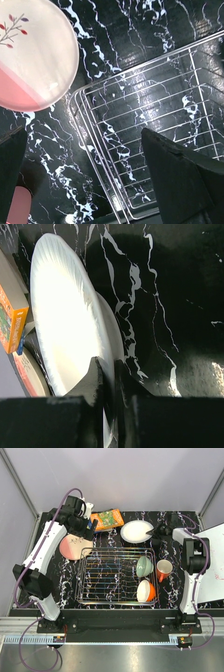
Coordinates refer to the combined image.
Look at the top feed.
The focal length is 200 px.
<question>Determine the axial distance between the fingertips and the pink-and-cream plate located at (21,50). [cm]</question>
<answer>22.0 cm</answer>
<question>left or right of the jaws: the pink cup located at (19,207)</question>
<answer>left</answer>
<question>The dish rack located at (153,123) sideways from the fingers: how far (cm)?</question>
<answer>13.1 cm right</answer>
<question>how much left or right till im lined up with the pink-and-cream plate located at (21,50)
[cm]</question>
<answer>11.8 cm left</answer>
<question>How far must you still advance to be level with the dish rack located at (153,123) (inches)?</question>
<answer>5.7 in</answer>
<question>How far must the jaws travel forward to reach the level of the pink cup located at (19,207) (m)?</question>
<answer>0.006 m</answer>
